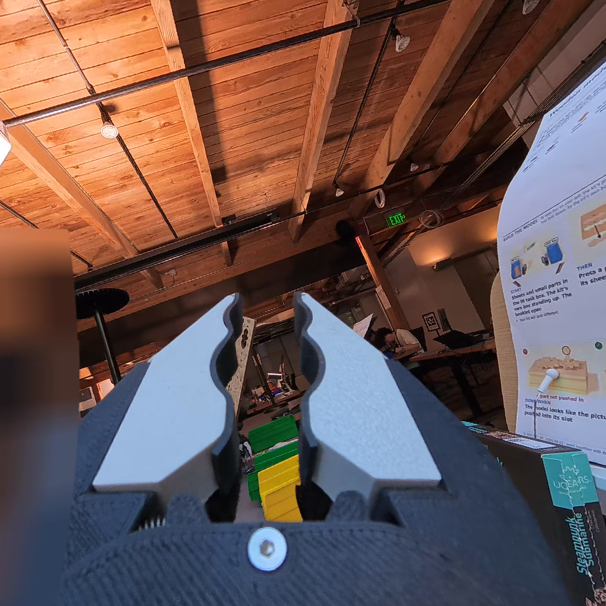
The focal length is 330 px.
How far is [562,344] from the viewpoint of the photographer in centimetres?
34.6

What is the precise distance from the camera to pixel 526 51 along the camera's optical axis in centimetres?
395.9

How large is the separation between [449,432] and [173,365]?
7.1 centimetres

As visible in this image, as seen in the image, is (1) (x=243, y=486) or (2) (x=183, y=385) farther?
(1) (x=243, y=486)

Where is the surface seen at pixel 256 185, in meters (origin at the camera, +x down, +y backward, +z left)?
(-1.510, -4.308, 0.648)

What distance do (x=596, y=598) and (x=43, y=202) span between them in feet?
13.461

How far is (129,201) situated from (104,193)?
305 mm

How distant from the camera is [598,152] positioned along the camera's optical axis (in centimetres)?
32.0

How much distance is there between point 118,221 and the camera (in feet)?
12.348

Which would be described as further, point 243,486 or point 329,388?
point 243,486

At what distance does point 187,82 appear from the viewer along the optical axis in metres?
2.310

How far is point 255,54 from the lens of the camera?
214.6cm

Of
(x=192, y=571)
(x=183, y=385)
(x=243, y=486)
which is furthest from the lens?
(x=243, y=486)

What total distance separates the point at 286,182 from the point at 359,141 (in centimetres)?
103.9

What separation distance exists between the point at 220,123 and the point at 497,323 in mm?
3354

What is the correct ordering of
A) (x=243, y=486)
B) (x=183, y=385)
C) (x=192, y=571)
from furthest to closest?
(x=243, y=486)
(x=183, y=385)
(x=192, y=571)

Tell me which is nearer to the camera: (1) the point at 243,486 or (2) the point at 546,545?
(2) the point at 546,545

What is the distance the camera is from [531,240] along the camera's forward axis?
386 mm

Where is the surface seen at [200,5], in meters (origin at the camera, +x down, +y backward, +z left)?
(-1.926, -2.186, 0.691)

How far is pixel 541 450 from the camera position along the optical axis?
11.77 inches

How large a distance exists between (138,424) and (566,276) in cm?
39.8

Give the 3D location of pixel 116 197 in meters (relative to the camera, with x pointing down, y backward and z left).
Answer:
(-1.123, -3.395, 2.031)

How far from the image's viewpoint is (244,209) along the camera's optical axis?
15.496 ft
